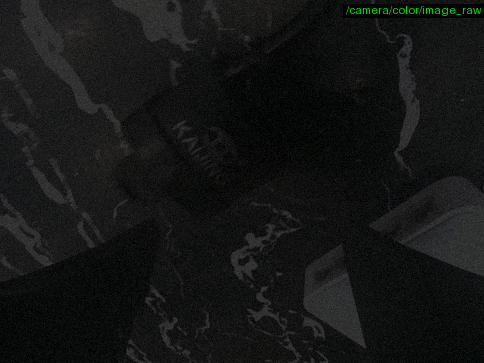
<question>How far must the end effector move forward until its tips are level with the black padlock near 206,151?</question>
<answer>1.2cm</answer>
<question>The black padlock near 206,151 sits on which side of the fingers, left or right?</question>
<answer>left</answer>
